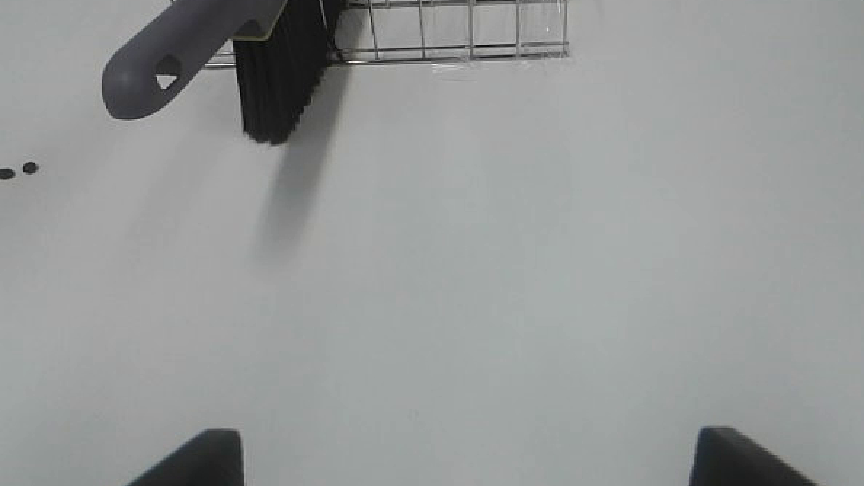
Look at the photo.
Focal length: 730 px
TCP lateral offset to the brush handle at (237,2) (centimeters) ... left 12.2
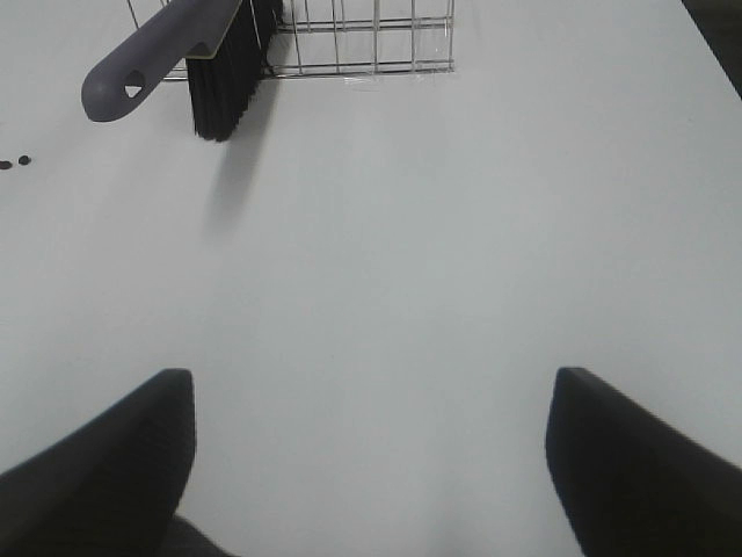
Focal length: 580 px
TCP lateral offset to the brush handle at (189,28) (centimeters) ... left 12.2
